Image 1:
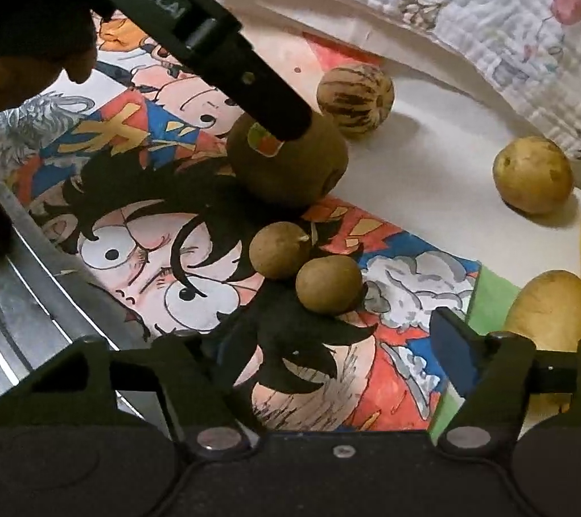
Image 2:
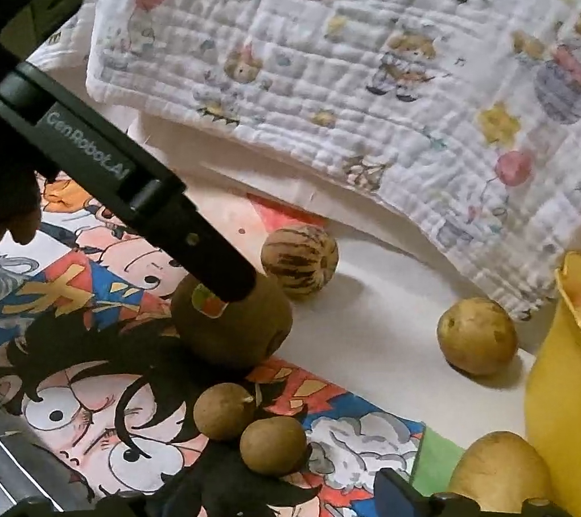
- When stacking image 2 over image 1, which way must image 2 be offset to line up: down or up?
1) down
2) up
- 2
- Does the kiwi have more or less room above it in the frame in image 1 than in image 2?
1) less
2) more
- 1
